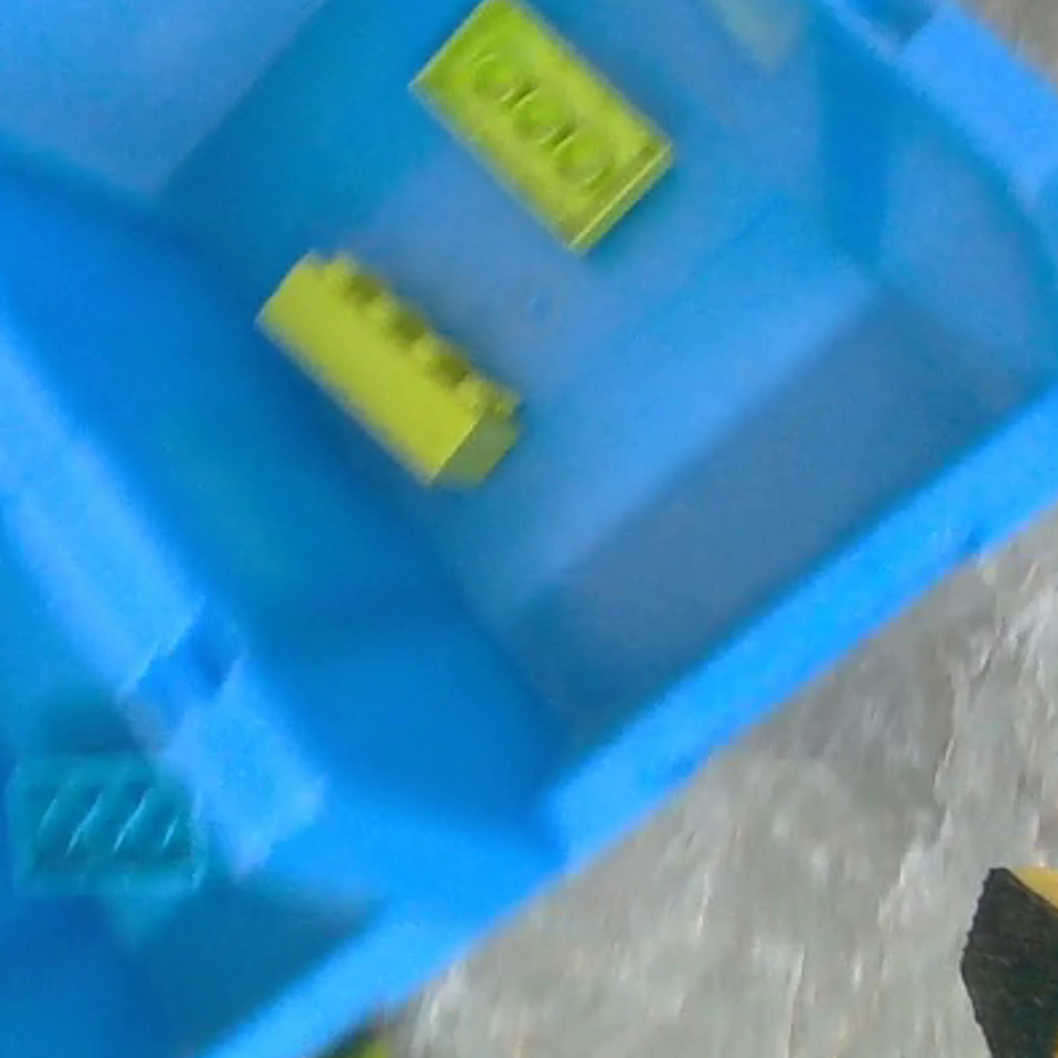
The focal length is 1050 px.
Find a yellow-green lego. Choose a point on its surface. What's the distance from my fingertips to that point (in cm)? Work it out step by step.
Where the fingertips would meet: pixel (466, 915), depth ~ 9.3 cm
Yellow-green lego: pixel (508, 84), depth ~ 26.2 cm
Forward = object depth - fingertip depth = 26.2 - 9.3 = 16.9 cm
Right of the fingertips ~ 1.1 cm
Down from the fingertips ~ -14.6 cm
Distance = sqrt(forward**2 + right**2 + down**2) = sqrt(16.9**2 + 1.1**2 + (-14.6)**2) = 22.4 cm
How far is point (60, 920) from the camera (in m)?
0.30
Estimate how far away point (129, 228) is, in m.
0.28
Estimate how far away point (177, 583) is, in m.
0.18
